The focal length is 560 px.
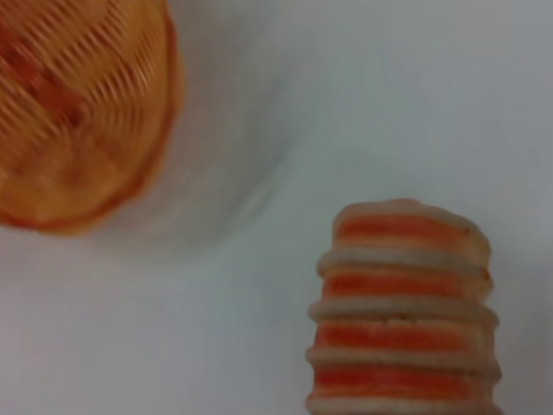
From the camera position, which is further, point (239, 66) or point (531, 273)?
point (239, 66)

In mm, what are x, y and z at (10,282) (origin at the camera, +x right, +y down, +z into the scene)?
(-115, 33, 248)

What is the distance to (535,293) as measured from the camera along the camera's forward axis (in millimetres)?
234

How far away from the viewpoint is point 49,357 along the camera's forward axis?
0.239 m

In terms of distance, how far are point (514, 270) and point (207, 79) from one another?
16.0 centimetres

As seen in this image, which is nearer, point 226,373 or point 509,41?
point 226,373

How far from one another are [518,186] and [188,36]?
0.167 m

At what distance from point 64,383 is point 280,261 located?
10.2 cm

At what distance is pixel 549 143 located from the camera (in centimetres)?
25.1

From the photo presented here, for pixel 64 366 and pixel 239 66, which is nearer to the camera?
pixel 64 366

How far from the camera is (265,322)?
23.7cm

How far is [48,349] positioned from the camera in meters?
0.240

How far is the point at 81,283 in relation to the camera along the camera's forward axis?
246 mm

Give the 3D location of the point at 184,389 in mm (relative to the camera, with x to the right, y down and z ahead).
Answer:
(-38, 74, 231)

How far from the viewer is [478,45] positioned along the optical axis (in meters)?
0.265

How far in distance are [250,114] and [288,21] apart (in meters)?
0.051

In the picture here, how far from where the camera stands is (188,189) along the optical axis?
25.5 centimetres

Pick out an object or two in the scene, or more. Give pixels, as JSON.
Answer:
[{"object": "bread", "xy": [403, 326]}]
